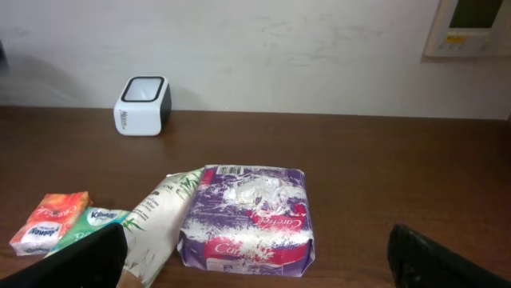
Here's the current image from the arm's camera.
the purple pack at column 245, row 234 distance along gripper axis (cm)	11.1
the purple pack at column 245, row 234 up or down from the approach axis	down
